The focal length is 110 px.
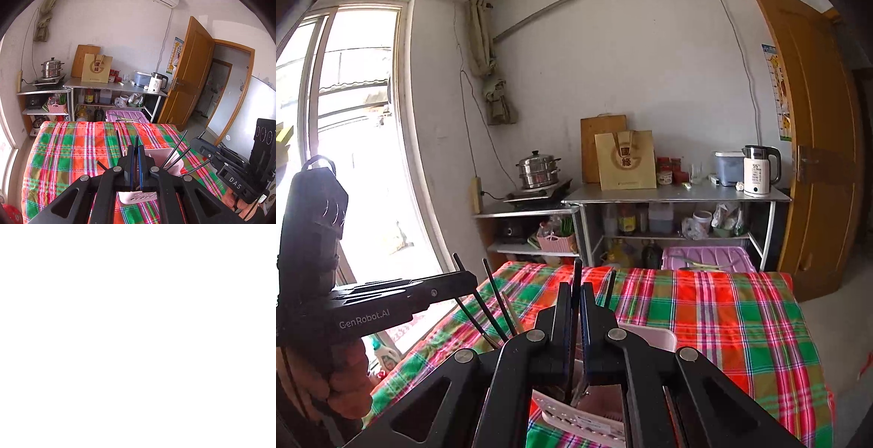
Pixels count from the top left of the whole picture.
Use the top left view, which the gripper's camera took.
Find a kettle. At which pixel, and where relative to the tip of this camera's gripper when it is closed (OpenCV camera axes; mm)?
(158, 82), offset (245, -468, 1009)

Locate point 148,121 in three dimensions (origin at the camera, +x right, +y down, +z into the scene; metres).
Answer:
(0.158, 0.017, 1.398)

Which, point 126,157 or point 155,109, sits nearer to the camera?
point 126,157

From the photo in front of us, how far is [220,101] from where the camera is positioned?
2.136m

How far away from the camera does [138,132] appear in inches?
20.81

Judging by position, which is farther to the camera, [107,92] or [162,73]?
[162,73]

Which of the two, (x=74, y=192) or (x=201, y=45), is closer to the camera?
(x=74, y=192)

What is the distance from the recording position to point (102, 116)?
4.830 ft

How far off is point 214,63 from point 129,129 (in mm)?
3528

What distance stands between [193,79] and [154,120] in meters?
0.865

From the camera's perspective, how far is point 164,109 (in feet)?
4.650

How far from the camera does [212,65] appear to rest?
239.5 centimetres

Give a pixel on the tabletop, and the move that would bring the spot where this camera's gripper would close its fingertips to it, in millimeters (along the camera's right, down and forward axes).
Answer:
(69,151), offset (-247, 80, 189)

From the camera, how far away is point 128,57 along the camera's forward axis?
127.4 centimetres

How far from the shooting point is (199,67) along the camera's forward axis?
125.9cm

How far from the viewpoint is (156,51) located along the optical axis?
1335mm

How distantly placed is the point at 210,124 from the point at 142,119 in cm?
227.5

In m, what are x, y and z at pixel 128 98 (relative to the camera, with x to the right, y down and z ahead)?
(-0.121, -0.309, 1.483)

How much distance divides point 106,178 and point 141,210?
263mm
